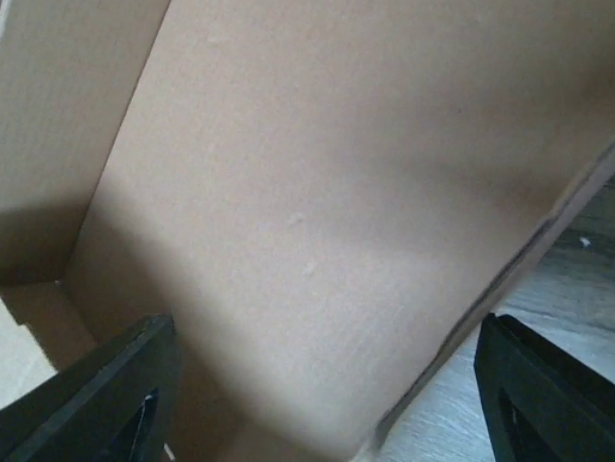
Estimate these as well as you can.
How should the TCP move, along its own three axes, to reach the box at [302, 129]? Reply in plain English.

0.9 cm to the left, 1.5 cm up and 8.7 cm forward, relative to the hand.

